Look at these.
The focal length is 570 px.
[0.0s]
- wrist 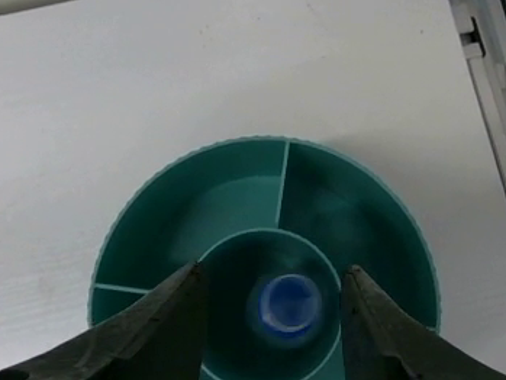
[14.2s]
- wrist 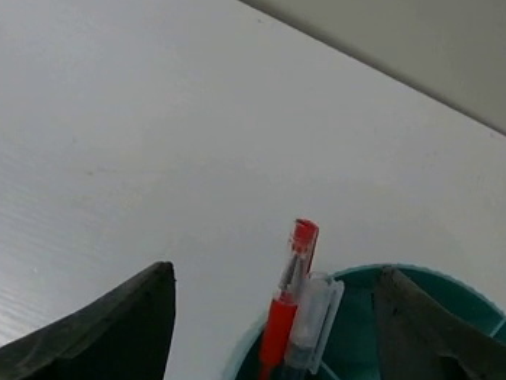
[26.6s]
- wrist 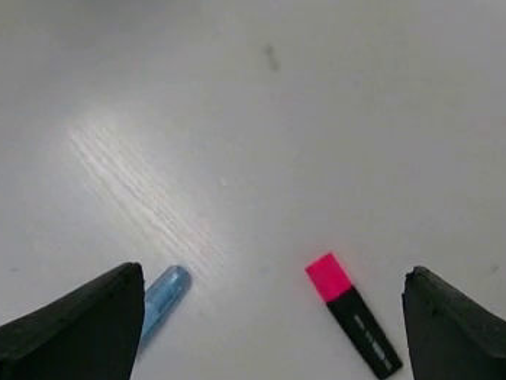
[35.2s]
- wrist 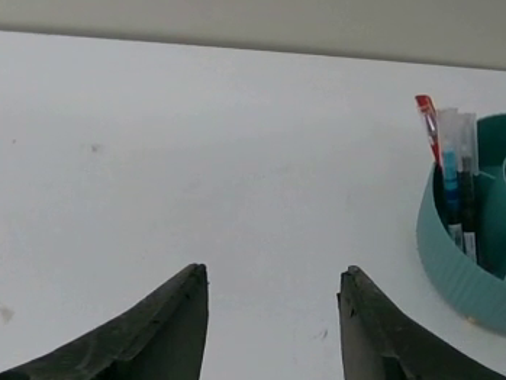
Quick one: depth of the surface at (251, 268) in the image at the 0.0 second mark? 0.235 m.
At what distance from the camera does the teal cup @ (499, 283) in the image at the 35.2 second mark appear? 0.349 m.
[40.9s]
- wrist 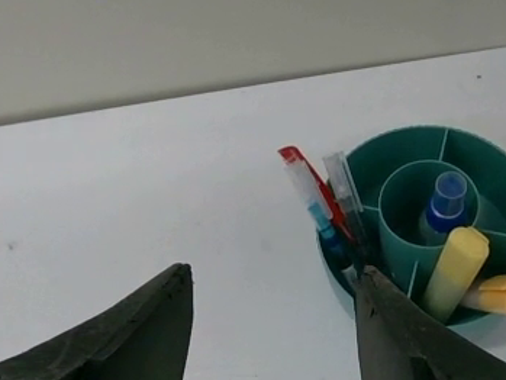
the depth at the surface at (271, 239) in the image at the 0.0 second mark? 0.225 m.
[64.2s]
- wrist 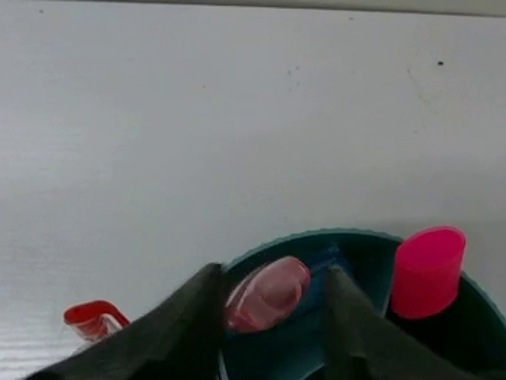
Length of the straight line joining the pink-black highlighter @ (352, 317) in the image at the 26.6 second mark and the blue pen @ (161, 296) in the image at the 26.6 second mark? 0.148 m.
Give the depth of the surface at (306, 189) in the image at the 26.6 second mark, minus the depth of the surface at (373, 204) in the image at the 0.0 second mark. 0.202 m.
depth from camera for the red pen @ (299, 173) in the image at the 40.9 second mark 0.375 m.
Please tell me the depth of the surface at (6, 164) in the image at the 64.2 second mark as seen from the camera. 0.304 m.
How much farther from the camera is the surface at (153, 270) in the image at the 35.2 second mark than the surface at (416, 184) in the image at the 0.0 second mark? 0.137 m.
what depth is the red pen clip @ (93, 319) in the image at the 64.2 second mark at 0.169 m.
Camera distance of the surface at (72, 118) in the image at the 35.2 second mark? 0.573 m.
